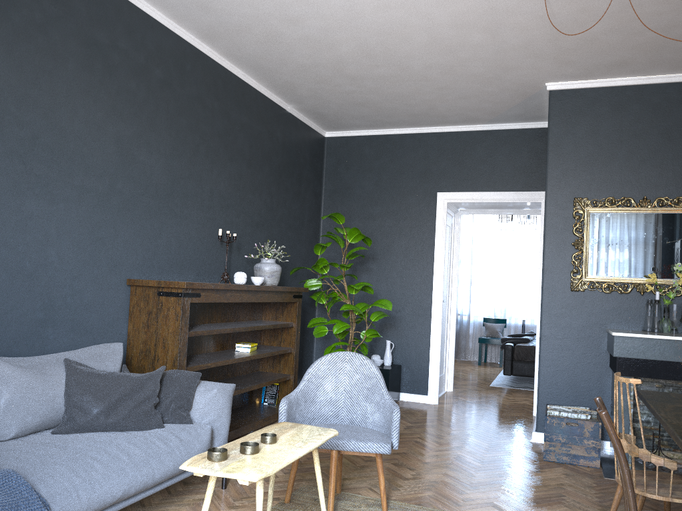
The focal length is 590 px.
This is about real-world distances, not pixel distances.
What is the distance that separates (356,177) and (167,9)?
125 inches

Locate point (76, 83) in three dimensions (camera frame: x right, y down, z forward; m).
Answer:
(-1.52, -1.05, 3.40)

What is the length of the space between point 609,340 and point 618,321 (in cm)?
29

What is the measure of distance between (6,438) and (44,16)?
85.9 inches

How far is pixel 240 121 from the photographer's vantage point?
16.8 ft

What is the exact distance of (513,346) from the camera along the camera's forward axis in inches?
306

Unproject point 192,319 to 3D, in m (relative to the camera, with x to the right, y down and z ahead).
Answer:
(-1.12, 0.42, 4.48)

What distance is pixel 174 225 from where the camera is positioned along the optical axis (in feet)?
14.1

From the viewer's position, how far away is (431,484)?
364cm

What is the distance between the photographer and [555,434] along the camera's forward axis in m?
4.29

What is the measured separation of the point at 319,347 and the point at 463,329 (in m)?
4.69

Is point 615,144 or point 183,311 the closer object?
point 183,311

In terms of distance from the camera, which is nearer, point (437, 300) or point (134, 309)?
point (134, 309)

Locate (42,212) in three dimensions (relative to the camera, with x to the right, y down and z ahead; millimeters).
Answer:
(-1622, -284, 3206)

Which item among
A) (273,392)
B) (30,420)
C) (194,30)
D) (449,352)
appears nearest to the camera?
(30,420)

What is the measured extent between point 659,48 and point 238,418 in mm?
4189

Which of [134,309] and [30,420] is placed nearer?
[30,420]

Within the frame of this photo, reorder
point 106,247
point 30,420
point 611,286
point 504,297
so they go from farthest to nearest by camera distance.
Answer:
point 504,297 > point 611,286 > point 106,247 > point 30,420

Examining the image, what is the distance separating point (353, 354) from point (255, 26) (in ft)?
7.98

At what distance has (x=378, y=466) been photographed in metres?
3.15

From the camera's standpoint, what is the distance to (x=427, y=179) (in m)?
6.48

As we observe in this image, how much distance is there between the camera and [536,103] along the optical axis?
551cm

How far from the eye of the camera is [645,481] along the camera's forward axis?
2.53 m
